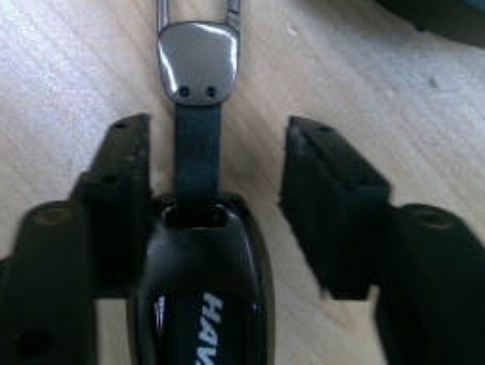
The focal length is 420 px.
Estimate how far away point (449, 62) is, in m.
0.111
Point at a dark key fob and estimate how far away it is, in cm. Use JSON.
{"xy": [201, 302], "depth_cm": 11.4}
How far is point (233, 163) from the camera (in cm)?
11.9
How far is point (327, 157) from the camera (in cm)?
7.8
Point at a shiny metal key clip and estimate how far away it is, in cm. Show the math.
Pixel: (197, 44)
Edges: (157, 18), (237, 18)
Size in pixels = 237 - 157 = 80 px
Real size: about 2.1 cm
Depth = focal length * real size / size in pixels = 420 * 2.1 / 80 = 11.0 cm
